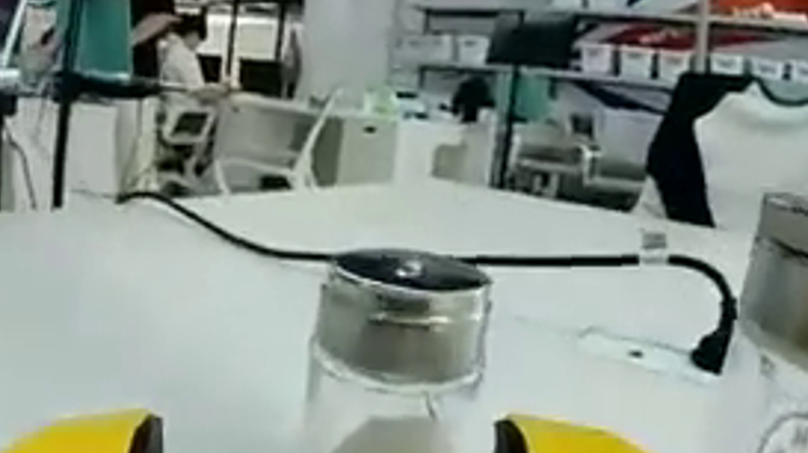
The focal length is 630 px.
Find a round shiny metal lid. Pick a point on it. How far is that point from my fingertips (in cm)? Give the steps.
Where the fingertips would meet: pixel (380, 396), depth: about 12.8 cm
Round shiny metal lid: pixel (404, 312), depth: about 14.0 cm
Forward = object depth - fingertip depth = 14.0 - 12.8 = 1.2 cm
Right of the fingertips: about 0.6 cm
Down from the fingertips: about -1.6 cm
Total distance = sqrt(forward^2 + right^2 + down^2) = sqrt(1.2^2 + 0.6^2 + (-1.6)^2) = 2.1 cm
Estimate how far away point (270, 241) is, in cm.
53.4
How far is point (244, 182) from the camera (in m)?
3.547
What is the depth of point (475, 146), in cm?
406.4
